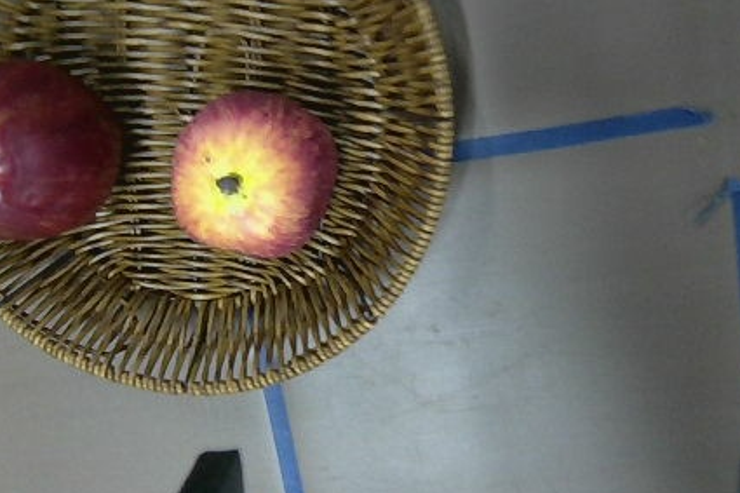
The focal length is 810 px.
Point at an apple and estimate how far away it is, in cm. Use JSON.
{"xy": [253, 155], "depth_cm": 31.2}
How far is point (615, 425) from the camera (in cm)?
39.4
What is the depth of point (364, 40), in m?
0.361
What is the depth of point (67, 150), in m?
0.328
